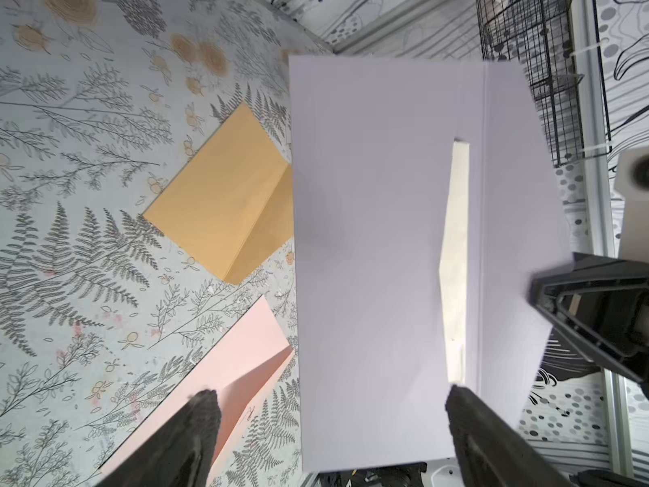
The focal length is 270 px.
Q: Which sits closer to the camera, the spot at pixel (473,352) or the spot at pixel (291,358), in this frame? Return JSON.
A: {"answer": "spot at pixel (473,352)"}
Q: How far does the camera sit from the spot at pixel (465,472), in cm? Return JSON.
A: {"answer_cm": 8.1}
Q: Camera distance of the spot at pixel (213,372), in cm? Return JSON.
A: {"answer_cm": 32.0}
